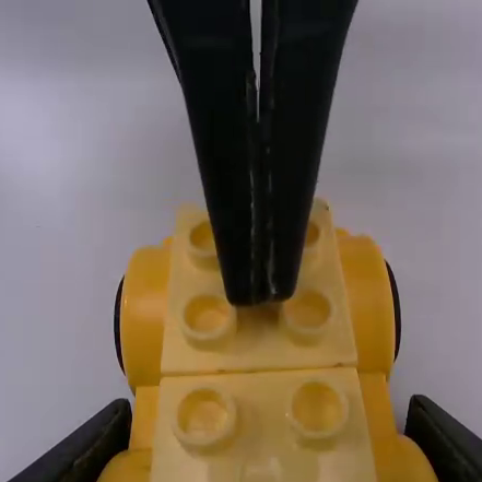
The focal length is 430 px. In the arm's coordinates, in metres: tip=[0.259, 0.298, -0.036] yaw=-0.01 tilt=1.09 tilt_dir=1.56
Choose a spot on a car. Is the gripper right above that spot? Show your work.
Car: pixel (258, 448)
Where the gripper would land: (272, 424)
Offset right in the image ~ -0.002 m
Offset up in the image ~ -0.014 m
Image right, in the arm's axes = (cos(yaw), sin(yaw)) = (cos(-0.01), sin(-0.01)) = (1.000, -0.010)
Image up, in the arm's axes = (-sin(yaw), cos(yaw)) = (0.010, 1.000)
Move = offset right * image right + offset up * image up = -0.002 * (1.000, -0.010) + (-0.014) * (0.010, 1.000) = (-0.002, -0.014) m
Target = tip + move = (0.259, 0.298) + (-0.002, -0.014) = (0.257, 0.284) m
Distance to move = sqrt((-0.002)**2 + (-0.014)**2) = 0.014 m
Lined up (within 0.02 m)? 0.014 < 0.02, so yes
